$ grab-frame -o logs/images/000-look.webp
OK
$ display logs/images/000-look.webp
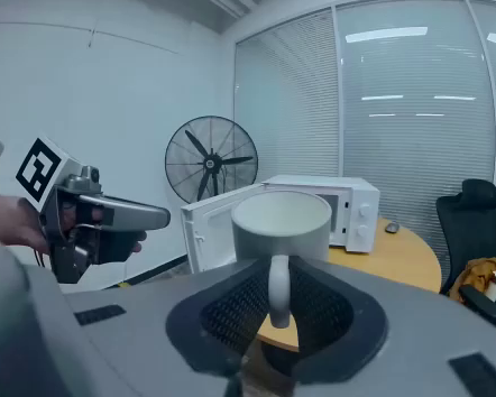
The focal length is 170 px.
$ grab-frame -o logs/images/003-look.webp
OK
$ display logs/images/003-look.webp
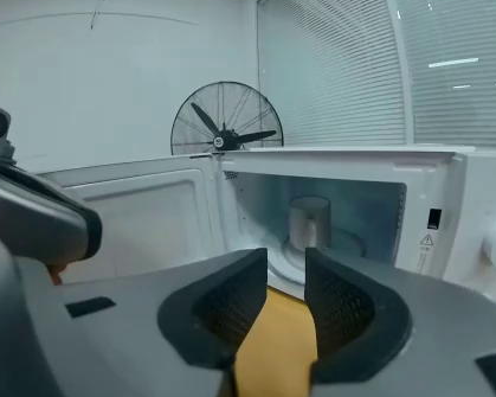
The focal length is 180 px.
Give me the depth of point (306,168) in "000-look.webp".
approx. 1255 millimetres

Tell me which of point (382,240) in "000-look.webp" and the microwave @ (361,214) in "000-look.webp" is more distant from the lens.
point (382,240) in "000-look.webp"

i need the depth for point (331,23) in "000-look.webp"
approx. 806 millimetres

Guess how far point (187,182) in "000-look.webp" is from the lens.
approx. 1429 millimetres

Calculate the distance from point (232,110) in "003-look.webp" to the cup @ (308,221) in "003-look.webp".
approx. 967 millimetres

